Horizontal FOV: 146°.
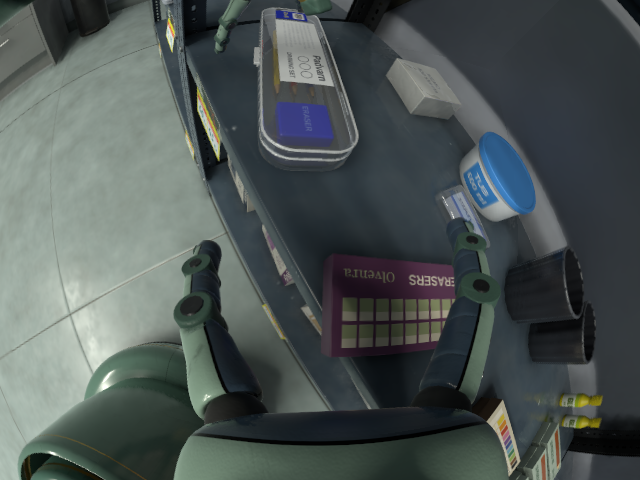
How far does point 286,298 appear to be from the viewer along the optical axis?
60.9 cm

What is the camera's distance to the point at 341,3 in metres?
0.447

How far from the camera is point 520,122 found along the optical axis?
0.970ft

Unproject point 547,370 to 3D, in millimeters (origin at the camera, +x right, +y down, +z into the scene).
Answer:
(400, 230, 270)

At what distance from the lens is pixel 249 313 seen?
2.147 ft

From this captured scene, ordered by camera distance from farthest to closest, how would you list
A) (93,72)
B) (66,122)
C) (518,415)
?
(93,72) → (66,122) → (518,415)

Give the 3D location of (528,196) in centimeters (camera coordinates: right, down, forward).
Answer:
(29.7, -6.2, 26.8)

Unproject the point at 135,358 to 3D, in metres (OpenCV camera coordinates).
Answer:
(-0.393, 0.252, 0.393)

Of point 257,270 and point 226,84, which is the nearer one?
point 226,84

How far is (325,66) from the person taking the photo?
0.252 meters

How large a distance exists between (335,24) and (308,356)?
748 millimetres

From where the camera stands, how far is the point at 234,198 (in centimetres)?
64.7

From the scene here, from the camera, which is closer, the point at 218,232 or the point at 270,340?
the point at 270,340

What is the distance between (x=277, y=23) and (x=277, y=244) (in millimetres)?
320

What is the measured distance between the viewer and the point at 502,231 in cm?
31.0

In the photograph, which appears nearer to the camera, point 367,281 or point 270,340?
point 367,281

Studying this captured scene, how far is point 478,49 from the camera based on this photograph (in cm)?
28.5

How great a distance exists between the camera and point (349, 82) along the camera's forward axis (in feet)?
1.011

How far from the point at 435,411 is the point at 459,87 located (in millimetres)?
517

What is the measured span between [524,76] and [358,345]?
0.459 metres

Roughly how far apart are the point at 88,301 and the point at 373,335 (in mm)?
811

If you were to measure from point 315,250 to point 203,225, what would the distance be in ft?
1.907

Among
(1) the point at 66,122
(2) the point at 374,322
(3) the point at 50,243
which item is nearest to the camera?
(2) the point at 374,322
